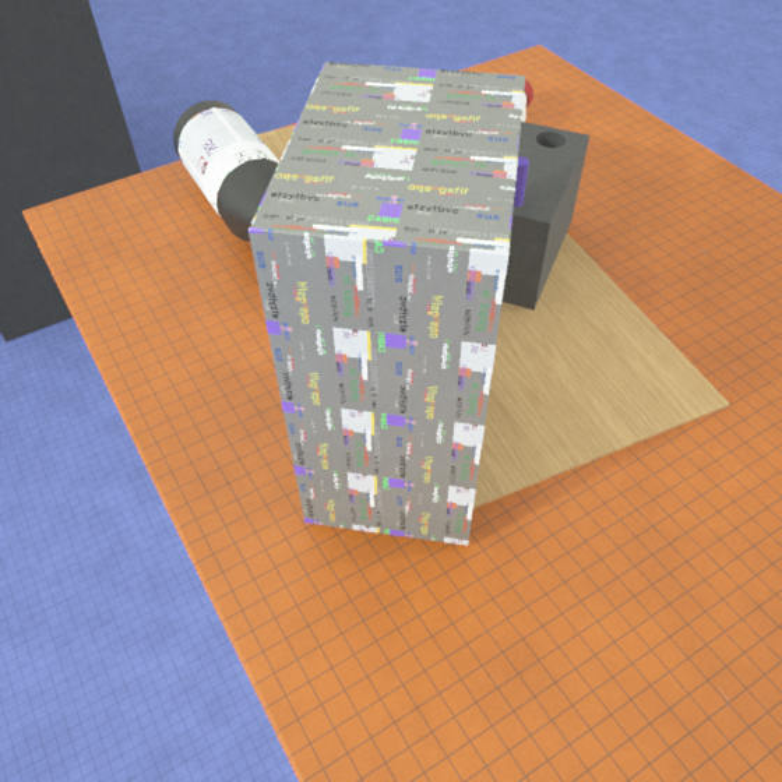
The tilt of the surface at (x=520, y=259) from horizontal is 90 degrees.
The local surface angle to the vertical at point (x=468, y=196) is 90 degrees.
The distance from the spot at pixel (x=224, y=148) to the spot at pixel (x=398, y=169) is 0.330 m.
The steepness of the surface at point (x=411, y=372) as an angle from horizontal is 90 degrees.
